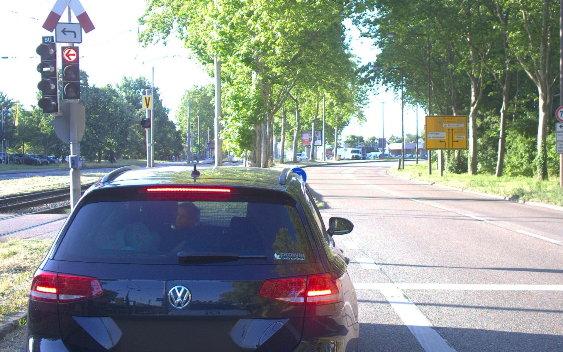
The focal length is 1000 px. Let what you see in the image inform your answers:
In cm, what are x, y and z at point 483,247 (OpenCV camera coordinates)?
(350, 129, 1727)

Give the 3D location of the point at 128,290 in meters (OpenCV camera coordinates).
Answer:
(-0.72, 0.56, 4.75)

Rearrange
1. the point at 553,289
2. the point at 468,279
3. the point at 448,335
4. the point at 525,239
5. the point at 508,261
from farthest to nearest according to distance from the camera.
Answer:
the point at 525,239 → the point at 508,261 → the point at 468,279 → the point at 553,289 → the point at 448,335

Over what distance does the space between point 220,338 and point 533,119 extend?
239 feet

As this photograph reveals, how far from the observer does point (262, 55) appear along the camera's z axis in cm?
4129

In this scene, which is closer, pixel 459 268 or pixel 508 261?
pixel 459 268

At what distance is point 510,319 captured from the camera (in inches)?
381

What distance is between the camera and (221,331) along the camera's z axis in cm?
472

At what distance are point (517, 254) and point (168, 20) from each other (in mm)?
48785

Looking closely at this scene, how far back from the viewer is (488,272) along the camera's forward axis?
13.5 metres

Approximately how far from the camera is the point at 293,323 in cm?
470

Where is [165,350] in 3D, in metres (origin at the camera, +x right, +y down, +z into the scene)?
(-0.54, 0.84, 4.76)

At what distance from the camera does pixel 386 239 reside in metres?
18.5

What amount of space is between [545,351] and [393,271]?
5.38 metres

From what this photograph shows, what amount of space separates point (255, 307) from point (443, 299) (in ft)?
21.5

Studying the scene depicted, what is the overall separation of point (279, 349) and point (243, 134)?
35.8 metres

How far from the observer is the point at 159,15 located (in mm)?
64871

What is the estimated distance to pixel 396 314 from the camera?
974cm

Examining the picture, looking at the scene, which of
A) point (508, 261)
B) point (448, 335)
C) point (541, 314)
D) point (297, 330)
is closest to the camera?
point (297, 330)

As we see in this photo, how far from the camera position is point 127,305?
185 inches

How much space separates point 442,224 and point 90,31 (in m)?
10.6

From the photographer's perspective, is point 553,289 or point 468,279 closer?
point 553,289

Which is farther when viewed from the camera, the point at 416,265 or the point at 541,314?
the point at 416,265
